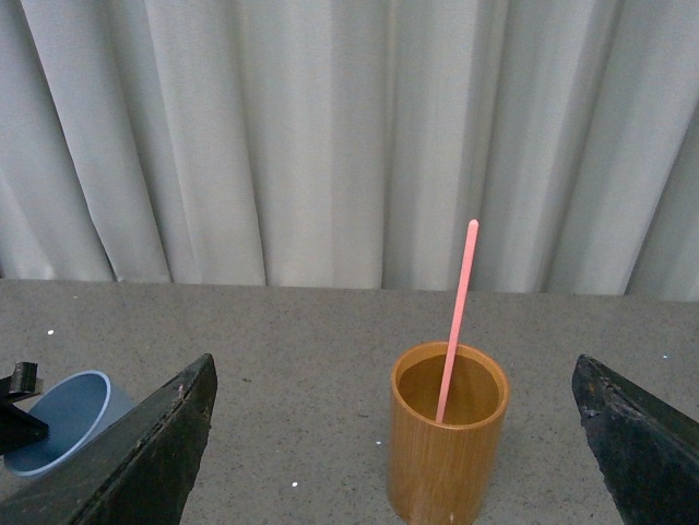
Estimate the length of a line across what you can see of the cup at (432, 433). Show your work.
Real span ≈ 7.1 cm
Endpoints: (391, 432), (498, 435)
Apparent span = sqrt((498 - 391)^2 + (435 - 432)^2) = 107 px
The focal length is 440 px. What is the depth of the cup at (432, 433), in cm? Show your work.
Distance from the camera = focal length * real span / apparent span = 440 * 7.1 / 107 = 29.2 cm
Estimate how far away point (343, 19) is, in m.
0.450
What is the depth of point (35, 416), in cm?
33.0
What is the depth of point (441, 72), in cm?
49.3
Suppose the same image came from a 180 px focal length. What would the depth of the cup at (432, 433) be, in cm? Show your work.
Distance from the camera = focal length * real span / apparent span = 180 * 7.1 / 107 = 11.9 cm
